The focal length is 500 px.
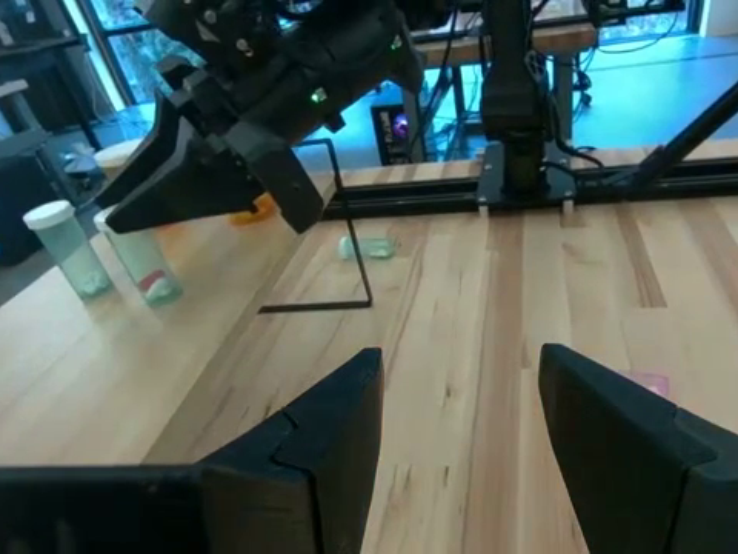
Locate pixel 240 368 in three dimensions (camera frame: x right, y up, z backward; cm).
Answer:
(-12.3, -8.9, -49.6)

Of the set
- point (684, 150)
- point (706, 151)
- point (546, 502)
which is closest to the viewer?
point (546, 502)

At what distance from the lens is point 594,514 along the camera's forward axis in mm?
77

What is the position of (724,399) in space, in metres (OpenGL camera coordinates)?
(0.261, -0.090, -0.340)

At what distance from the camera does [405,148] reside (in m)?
2.626

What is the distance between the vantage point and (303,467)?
6.0cm

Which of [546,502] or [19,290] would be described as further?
[19,290]

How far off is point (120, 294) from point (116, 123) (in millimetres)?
4550

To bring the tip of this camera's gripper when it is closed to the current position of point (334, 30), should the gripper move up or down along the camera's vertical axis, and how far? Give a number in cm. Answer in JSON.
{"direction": "up", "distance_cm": 16.3}

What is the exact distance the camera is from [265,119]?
28.4 cm

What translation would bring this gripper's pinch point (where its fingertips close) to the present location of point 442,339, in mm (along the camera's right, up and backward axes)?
(49, -39, -357)

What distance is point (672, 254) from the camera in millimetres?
499

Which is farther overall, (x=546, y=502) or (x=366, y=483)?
(x=546, y=502)

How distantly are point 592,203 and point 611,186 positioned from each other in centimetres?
3.0

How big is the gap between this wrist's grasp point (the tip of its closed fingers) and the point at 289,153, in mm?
163

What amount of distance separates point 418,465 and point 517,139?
429 millimetres

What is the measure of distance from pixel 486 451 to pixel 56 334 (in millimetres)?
292

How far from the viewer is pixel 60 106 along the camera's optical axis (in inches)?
147.18

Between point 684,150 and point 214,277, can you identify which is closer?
point 214,277

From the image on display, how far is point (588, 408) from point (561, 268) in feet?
1.559

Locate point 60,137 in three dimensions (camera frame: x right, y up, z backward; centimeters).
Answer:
(-223.2, 101.3, -382.1)

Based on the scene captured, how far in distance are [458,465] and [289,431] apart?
0.311 m

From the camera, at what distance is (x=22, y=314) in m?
0.354

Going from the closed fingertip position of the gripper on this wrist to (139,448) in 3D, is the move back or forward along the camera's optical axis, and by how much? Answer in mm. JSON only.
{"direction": "forward", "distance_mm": 114}

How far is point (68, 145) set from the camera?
3845mm

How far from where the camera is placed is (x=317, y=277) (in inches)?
24.09

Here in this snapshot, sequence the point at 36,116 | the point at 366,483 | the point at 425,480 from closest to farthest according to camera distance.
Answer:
the point at 366,483, the point at 425,480, the point at 36,116
